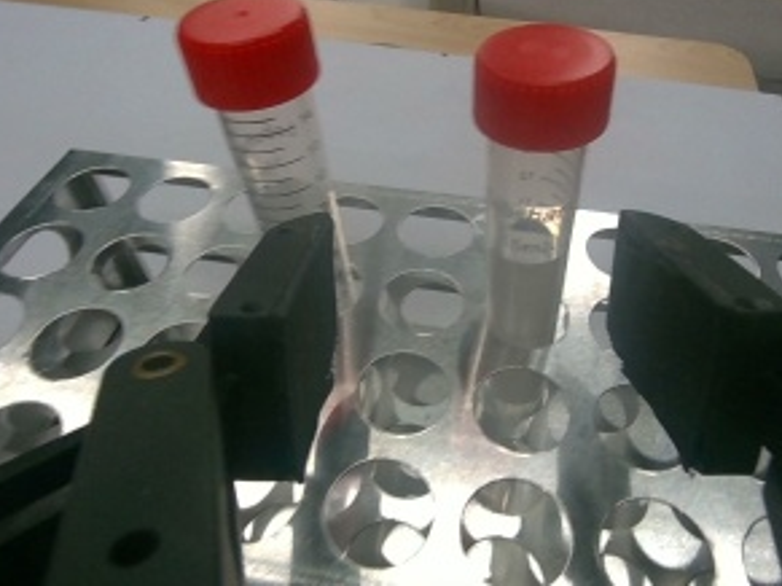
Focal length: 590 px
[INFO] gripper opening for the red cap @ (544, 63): 2.0 cm
